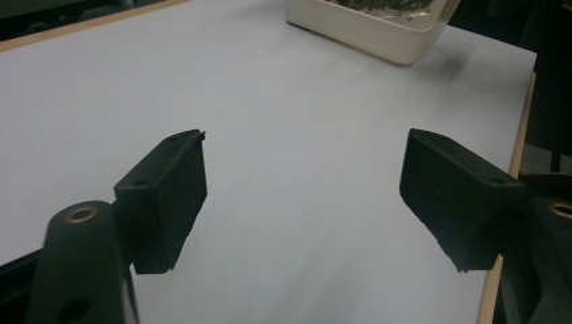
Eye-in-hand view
Prompt: Tell me how far it is between pixel 431,70 and pixel 23,80. Use cm. Number only.
Response: 47.3

Prompt: Which is closer: pixel 270,250, pixel 269,118?
Response: pixel 270,250

Prompt: What's the depth to pixel 356,274 (cm)? Number only.
Response: 18.6

Prompt: What's the camera's distance to pixel 23,80 (cm)? Number only.
Response: 29.3

Prompt: Give me the depth of pixel 431,70. Use cm. Number only.
Response: 39.4

Prompt: Distance from camera to pixel 313,114 minus distance to pixel 101,180: what is it (cm)? Number only.
Response: 8.4

